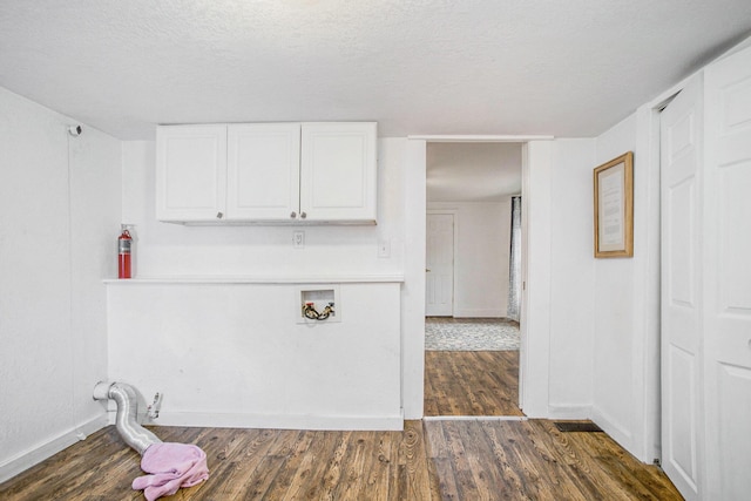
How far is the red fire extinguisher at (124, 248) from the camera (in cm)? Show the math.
Edges: (125, 225), (125, 279)
Actual size: about 39.6 cm
Size in the image = 279 - 225 = 54 px
Focal length: about 370 px
Depth = focal length * actual size / size in the image = 370 * 39.6 / 54 = 271.3 cm
